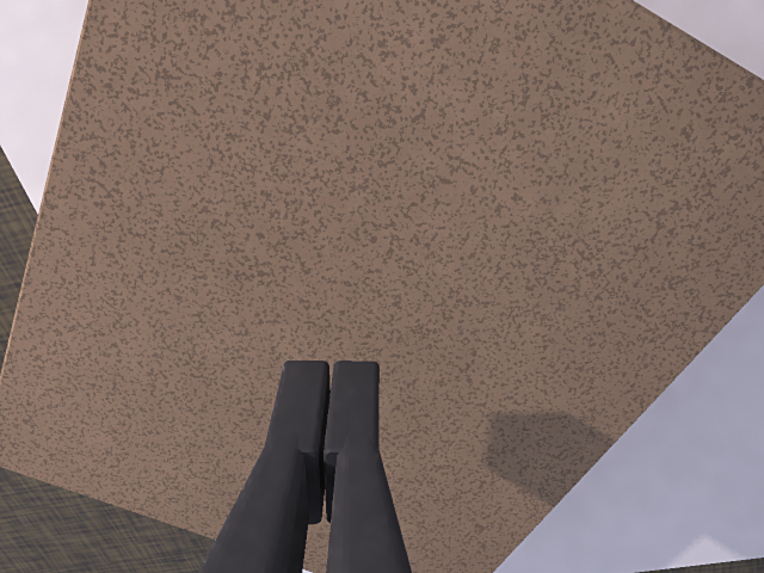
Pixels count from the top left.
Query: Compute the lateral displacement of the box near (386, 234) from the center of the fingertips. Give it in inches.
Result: right 0.5 in
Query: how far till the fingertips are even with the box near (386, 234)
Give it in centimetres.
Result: 2.3 cm
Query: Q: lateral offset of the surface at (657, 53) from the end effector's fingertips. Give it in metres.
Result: right 0.065 m
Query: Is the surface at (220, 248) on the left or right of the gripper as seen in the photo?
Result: left
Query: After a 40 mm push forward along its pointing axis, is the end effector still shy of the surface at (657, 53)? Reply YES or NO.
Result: NO
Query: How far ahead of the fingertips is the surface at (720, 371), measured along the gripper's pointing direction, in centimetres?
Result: 5.2 cm
